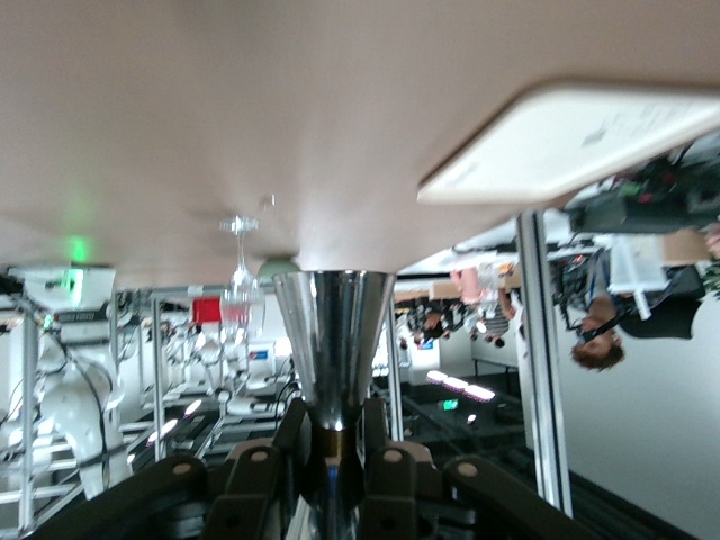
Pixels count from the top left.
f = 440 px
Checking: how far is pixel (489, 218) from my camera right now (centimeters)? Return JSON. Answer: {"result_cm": 87.4}
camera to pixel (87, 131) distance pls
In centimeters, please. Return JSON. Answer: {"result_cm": 37.7}
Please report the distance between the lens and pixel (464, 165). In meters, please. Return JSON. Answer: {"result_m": 0.516}
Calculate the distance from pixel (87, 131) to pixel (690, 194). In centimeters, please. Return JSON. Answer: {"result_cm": 79.1}
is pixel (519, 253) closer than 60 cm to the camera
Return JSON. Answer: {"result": false}
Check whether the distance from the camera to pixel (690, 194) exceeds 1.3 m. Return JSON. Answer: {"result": false}
